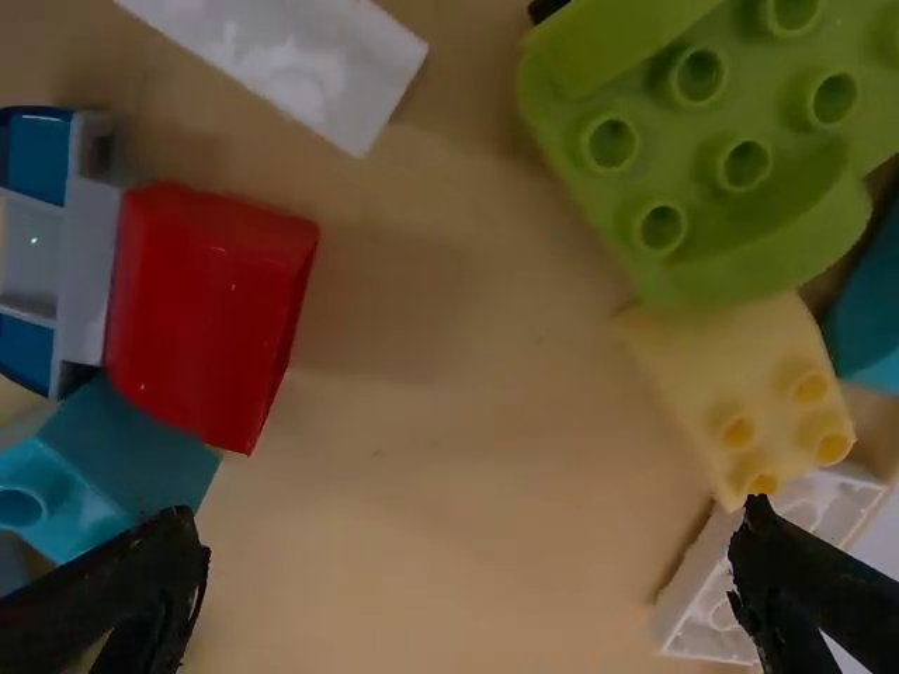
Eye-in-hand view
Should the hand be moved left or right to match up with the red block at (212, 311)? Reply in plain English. left
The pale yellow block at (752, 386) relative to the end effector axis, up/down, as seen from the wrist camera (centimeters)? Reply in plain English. Go 1.7 cm up.
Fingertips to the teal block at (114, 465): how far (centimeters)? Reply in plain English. Roughly 6.2 cm.
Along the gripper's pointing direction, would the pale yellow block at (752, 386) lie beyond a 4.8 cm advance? No
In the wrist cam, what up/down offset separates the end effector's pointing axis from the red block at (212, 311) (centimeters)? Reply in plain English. That's 4.1 cm up, gripper frame.
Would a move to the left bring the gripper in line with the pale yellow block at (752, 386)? No
